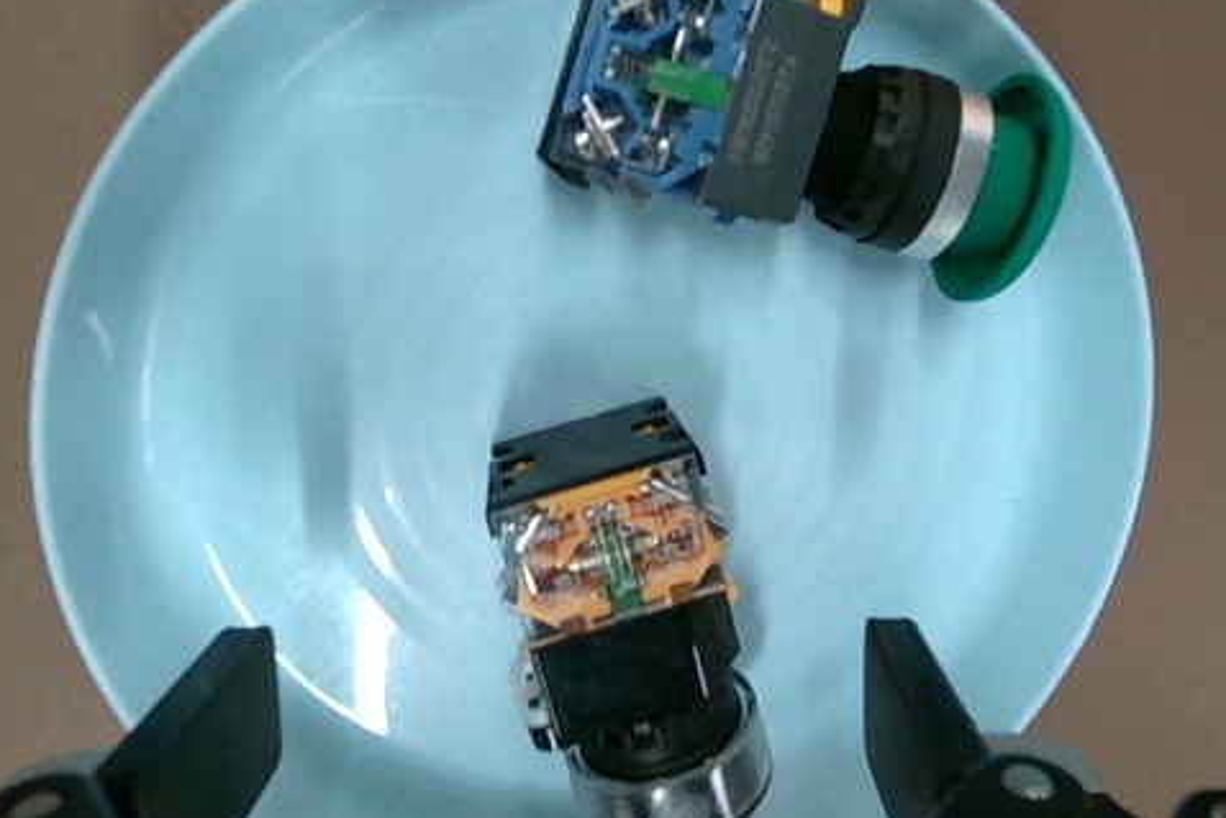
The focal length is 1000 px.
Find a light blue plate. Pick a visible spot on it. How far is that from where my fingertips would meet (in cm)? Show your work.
Where the fingertips would meet: pixel (576, 643), depth ≈ 16.4 cm
Light blue plate: pixel (332, 283), depth ≈ 16.7 cm
Ahead = object depth − fingertip depth = 16.7 − 16.4 = 0.3 cm
Right of the fingertips ≈ -4.1 cm
Down from the fingertips ≈ -6.0 cm
Straight-line distance = √(ahead² + right² + down²) = √(0.3² + (-4.1)² + (-6.0)²) = 7.3 cm
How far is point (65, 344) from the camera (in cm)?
14.7
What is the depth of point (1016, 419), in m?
0.188
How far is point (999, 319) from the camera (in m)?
0.184
